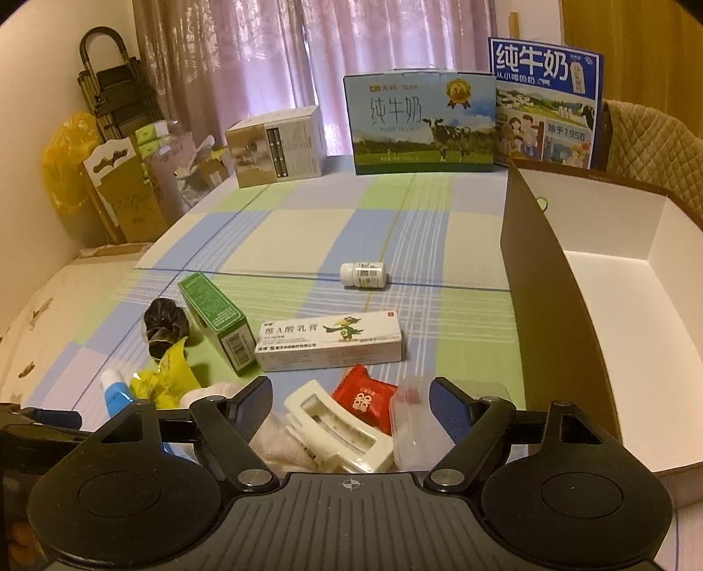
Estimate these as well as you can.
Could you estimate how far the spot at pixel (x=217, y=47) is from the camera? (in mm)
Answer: about 1207 millimeters
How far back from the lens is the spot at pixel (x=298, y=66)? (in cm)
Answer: about 124.4 centimeters
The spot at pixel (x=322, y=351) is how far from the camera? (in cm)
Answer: about 27.3 centimeters
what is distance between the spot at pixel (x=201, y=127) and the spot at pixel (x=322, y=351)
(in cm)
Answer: about 184.4 centimeters
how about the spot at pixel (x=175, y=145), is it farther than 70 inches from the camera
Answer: no
